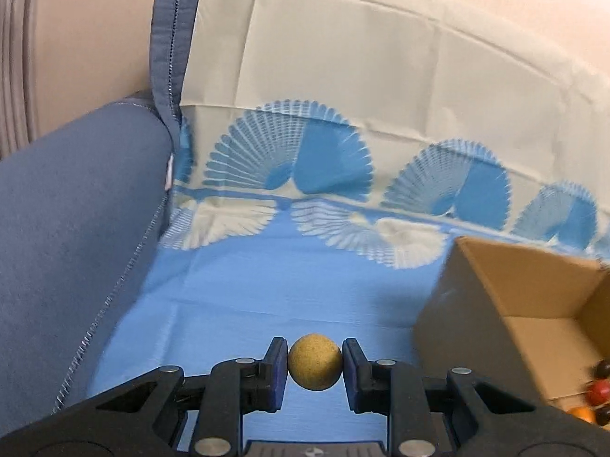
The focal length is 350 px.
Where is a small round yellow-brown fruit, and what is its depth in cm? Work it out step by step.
Location: (315, 362)
Endpoints: (315, 333), (315, 391)
Apparent size = 391 - 333 = 58 px
Real size ~ 2.4 cm
Distance = focal length * real size / apparent size = 350 * 2.4 / 58 = 14.5 cm
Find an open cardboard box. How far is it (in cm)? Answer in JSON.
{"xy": [532, 296], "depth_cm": 39.7}
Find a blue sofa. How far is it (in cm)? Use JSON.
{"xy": [37, 231], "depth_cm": 21.0}
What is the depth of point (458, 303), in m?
0.307
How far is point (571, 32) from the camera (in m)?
0.559
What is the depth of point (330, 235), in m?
0.536
